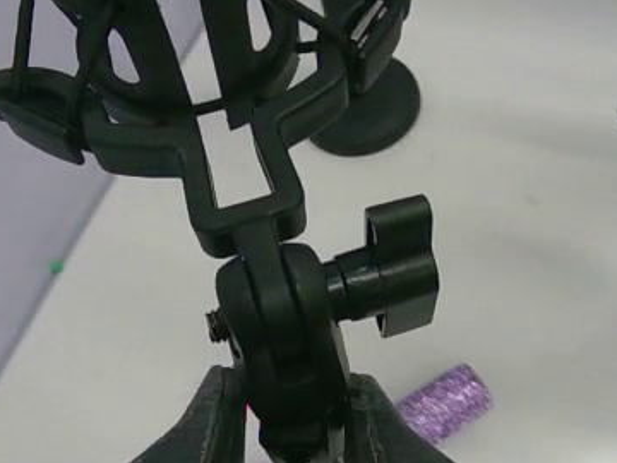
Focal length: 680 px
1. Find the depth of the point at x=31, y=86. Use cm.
Estimated at 13.6 centimetres.
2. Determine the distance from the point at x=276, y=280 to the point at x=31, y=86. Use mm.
Just about 65 millimetres.
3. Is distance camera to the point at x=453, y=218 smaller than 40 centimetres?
No
